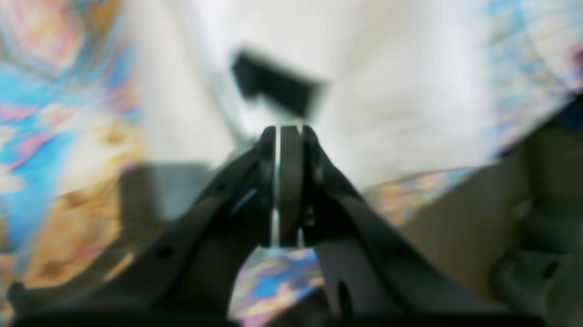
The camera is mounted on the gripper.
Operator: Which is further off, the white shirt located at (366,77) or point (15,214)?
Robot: The white shirt located at (366,77).
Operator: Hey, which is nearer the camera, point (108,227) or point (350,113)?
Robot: Point (108,227).
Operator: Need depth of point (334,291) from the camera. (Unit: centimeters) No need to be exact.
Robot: Around 9 cm.
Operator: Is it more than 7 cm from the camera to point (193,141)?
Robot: Yes.
